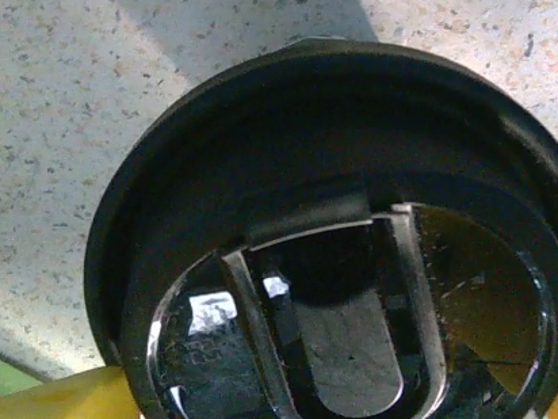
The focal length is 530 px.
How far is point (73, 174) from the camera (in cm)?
19.5
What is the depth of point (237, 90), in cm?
7.4
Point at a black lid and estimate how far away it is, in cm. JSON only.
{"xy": [352, 248], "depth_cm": 6.9}
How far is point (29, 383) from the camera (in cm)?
23.0
